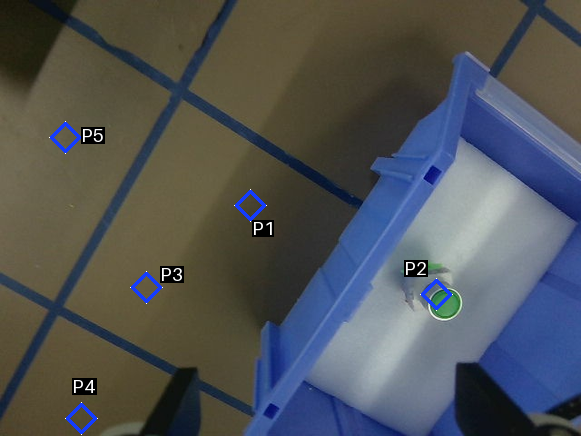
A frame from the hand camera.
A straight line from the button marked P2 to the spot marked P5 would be 36.1 centimeters long.
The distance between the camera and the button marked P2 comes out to 36.9 centimeters.
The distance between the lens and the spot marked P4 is 42.6 centimeters.
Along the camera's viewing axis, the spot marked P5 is 38.1 centimeters out.
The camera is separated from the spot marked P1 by 40.0 centimeters.
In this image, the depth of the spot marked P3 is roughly 40.8 centimeters.
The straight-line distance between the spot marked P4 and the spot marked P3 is 15.6 centimeters.
